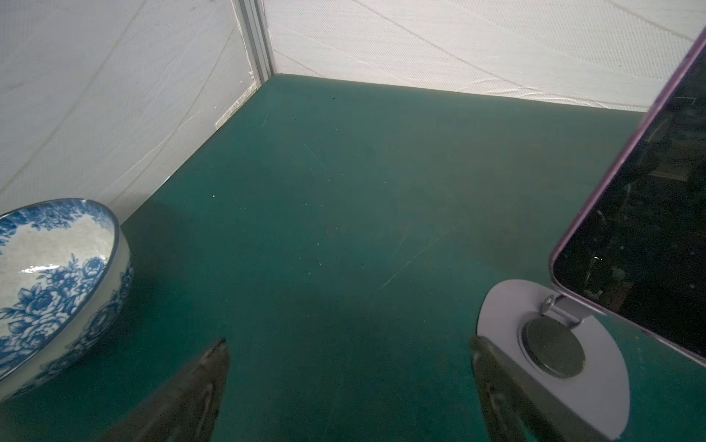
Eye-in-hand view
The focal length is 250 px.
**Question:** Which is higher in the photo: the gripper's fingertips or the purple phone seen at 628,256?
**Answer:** the purple phone seen at 628,256

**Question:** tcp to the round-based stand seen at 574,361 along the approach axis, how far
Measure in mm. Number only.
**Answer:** 31

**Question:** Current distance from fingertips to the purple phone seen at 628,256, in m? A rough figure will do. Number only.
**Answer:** 0.12

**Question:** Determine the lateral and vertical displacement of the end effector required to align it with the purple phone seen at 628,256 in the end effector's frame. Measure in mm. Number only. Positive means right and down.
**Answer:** [116, -27]

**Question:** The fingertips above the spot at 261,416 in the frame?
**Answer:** yes

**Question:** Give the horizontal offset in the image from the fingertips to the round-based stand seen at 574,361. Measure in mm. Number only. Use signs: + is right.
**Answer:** 133

